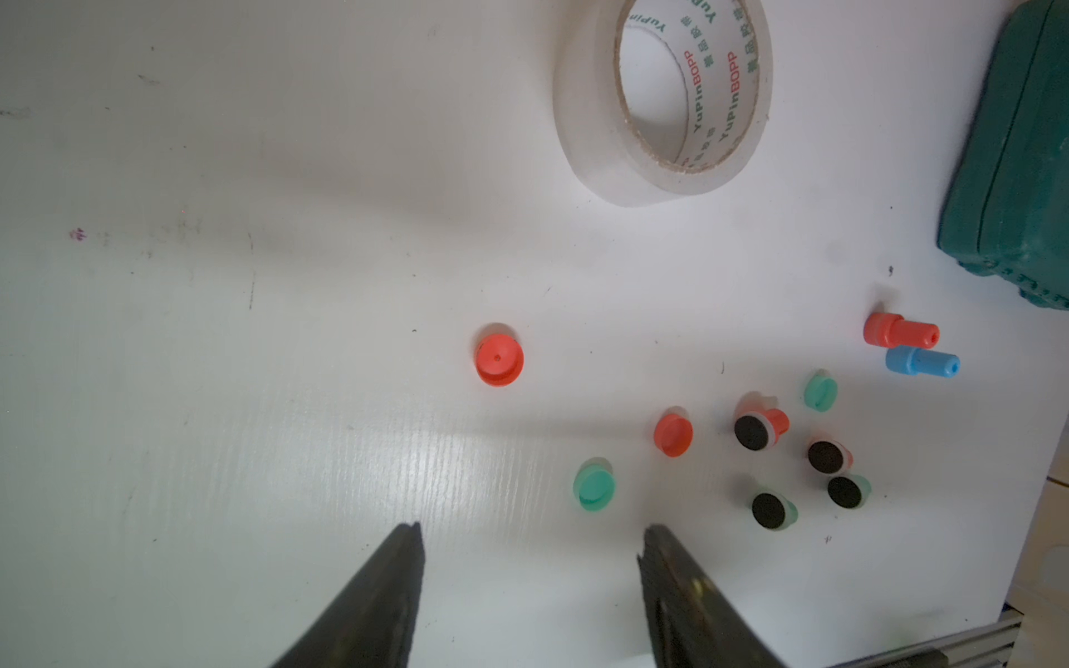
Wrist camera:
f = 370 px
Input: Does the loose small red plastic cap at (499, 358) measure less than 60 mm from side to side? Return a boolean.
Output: true
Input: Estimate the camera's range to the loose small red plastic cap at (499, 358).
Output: 8 in
